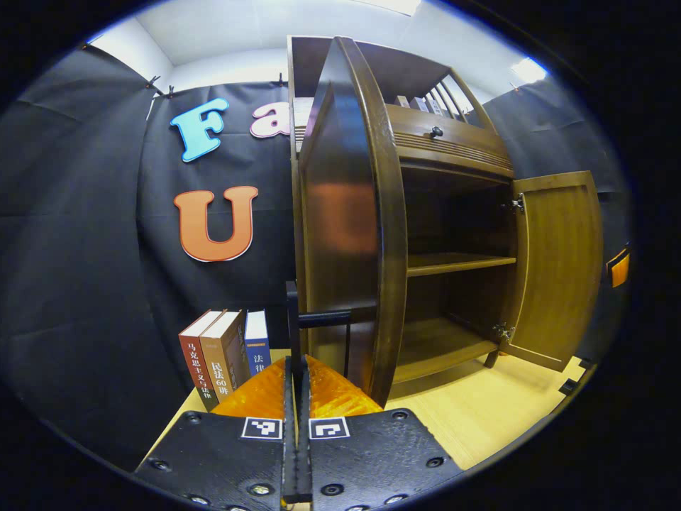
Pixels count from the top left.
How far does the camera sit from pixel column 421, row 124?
37.2cm
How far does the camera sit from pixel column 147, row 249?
59.3cm
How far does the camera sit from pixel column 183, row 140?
62.0cm
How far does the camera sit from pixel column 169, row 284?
63.5cm
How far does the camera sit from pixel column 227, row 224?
70.5cm
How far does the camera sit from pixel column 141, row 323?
51.3cm
